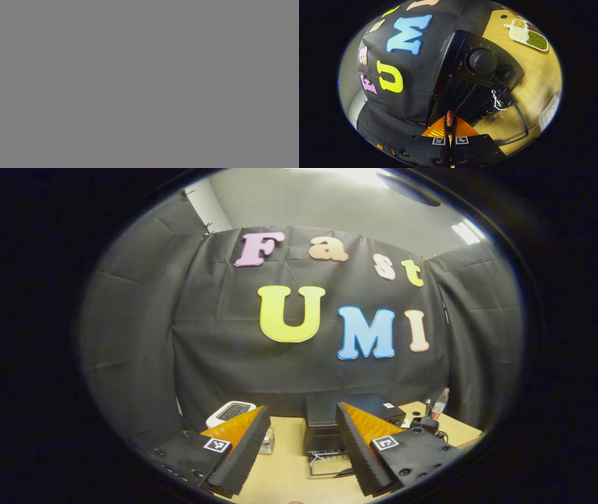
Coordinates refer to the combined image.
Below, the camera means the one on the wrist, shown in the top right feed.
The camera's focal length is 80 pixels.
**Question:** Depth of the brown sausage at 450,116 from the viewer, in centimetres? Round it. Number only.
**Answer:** 11

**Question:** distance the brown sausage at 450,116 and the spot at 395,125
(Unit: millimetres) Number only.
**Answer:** 1152

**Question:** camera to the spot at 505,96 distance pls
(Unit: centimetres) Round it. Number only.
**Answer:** 13

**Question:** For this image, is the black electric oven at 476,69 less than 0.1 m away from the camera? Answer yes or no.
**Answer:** yes

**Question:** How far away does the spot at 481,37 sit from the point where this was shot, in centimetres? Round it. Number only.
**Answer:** 7

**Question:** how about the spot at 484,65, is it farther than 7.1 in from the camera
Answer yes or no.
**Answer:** no

